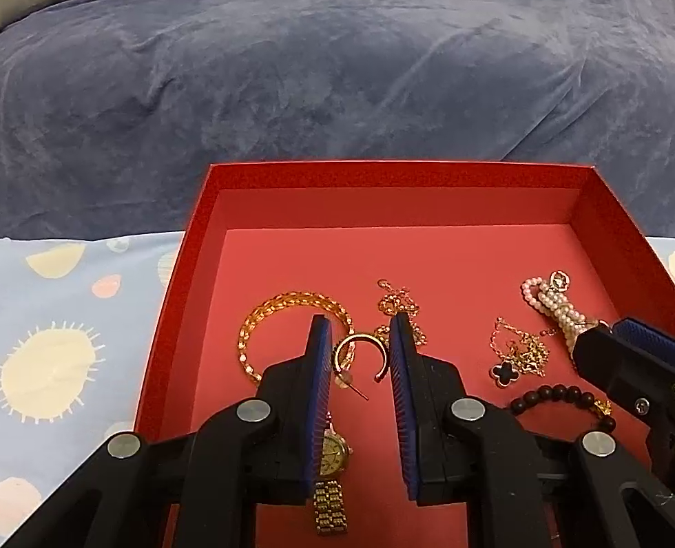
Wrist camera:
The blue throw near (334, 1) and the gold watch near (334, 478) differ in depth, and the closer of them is the gold watch.
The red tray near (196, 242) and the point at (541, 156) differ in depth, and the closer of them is the red tray near (196, 242).
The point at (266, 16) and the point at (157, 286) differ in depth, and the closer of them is the point at (157, 286).
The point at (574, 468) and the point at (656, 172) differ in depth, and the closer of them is the point at (574, 468).
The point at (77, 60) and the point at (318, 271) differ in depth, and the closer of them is the point at (318, 271).
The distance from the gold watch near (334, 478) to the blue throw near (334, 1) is 27.6 inches.
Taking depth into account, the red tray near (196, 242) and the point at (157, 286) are 1.9 inches apart.
